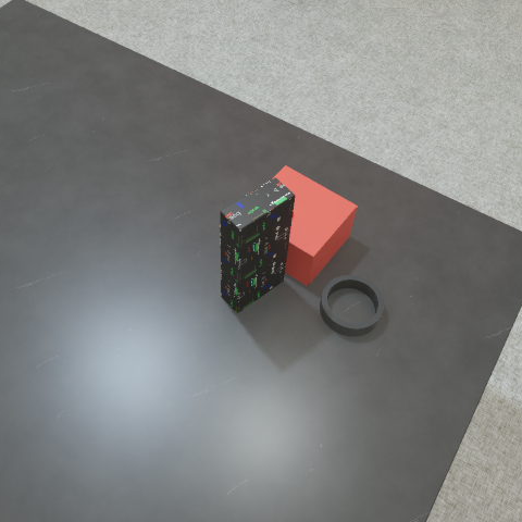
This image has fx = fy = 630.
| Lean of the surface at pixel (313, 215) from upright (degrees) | 90 |
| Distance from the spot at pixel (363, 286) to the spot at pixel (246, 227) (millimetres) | 262 |
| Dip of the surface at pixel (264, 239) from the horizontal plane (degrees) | 90 |
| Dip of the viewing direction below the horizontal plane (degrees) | 55 |
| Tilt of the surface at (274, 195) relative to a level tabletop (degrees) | 0 |
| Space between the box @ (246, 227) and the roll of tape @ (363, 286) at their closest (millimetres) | 64 |
